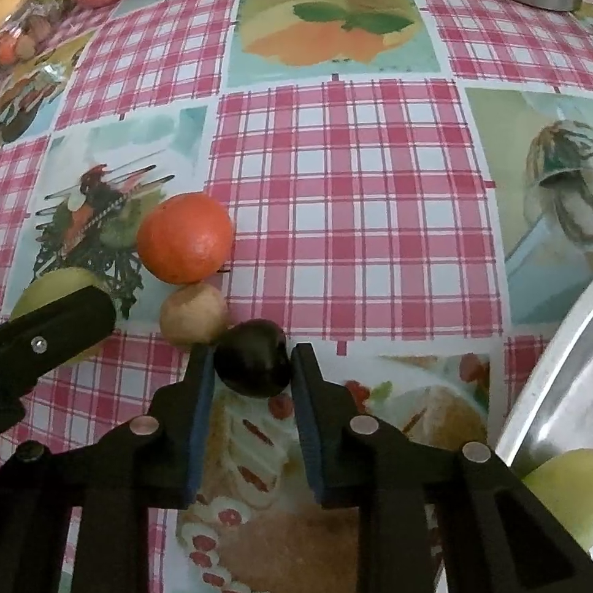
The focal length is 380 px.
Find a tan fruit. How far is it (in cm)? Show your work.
Pixel: (192, 312)
Edge pixels: (159, 324), (226, 306)
Size in pixels = √((226 − 159)² + (324 − 306)²) = 69 px
Physical size ≈ 2.5 cm
Depth = focal length × physical size ÷ size in pixels = 380 × 2.5 ÷ 69 = 13.8 cm
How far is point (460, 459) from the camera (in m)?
0.06
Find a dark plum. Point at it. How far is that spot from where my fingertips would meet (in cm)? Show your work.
Where the fingertips would meet: at (251, 362), depth ≈ 12.9 cm
Dark plum: at (252, 365), depth ≈ 11.4 cm
Forward = object depth − fingertip depth = 11.4 − 12.9 = -1.5 cm
Right of the fingertips ≈ 0.0 cm
Down from the fingertips ≈ -0.3 cm
Straight-line distance = √(forward² + right² + down²) = √((-1.5)² + 0.0² + (-0.3)²) = 1.5 cm
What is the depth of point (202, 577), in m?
0.11
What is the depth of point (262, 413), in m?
0.13
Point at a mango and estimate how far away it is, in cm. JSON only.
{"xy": [53, 287], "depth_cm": 13.1}
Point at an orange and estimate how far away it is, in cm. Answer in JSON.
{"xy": [184, 239], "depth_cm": 12.9}
